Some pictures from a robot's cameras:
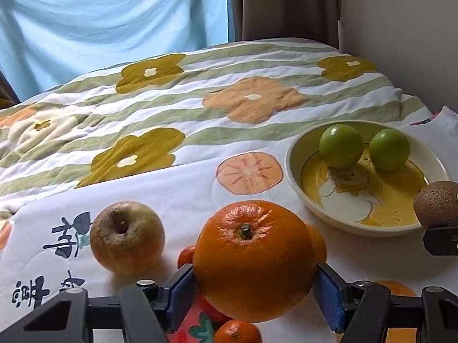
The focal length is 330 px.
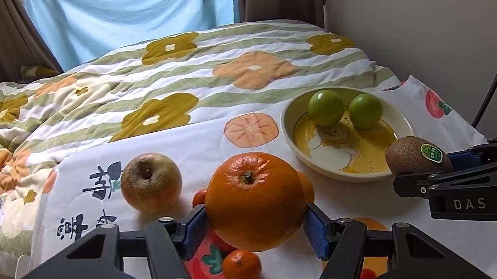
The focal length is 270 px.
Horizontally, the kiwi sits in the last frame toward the right.
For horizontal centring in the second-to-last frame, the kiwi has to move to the left.
